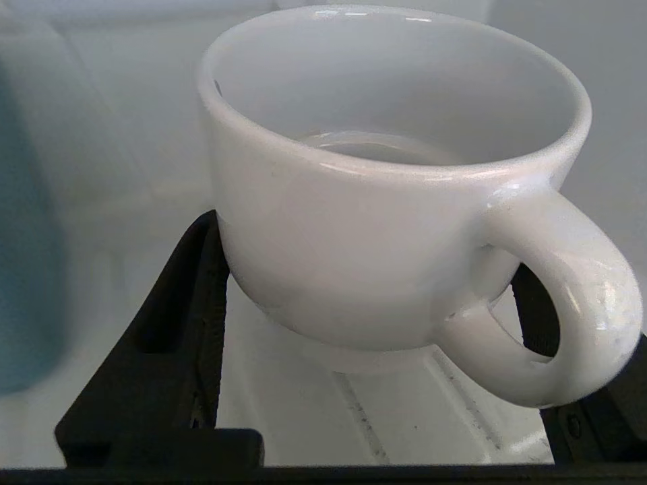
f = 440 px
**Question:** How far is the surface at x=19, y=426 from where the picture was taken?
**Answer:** approx. 0.146 m

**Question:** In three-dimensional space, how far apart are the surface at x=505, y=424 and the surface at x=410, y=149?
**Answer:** approx. 0.096 m

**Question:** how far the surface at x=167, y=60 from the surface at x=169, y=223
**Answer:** approx. 0.074 m

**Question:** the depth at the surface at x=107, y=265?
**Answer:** approx. 0.197 m

